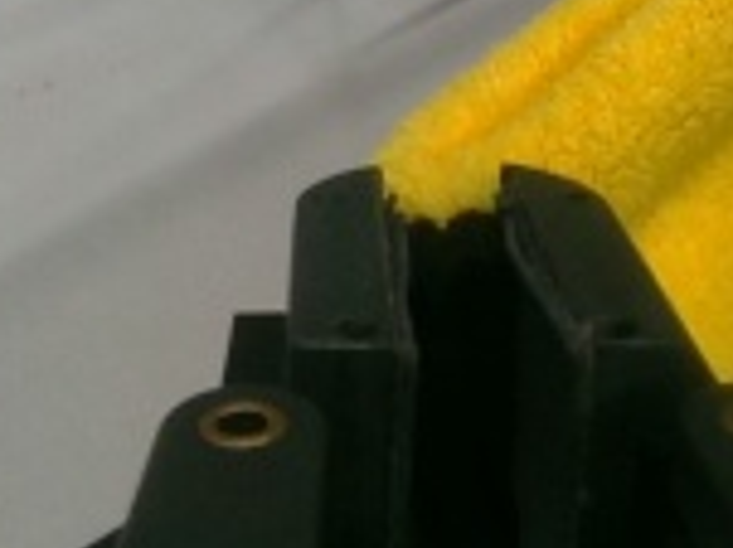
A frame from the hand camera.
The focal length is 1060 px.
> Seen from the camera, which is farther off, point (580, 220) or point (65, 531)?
point (65, 531)
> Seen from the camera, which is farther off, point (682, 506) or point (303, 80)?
point (303, 80)
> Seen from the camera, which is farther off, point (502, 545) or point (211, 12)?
point (211, 12)
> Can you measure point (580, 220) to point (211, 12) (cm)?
17.8 centimeters
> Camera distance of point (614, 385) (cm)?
7.4 centimeters
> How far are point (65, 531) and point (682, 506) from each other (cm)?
13.1 centimeters
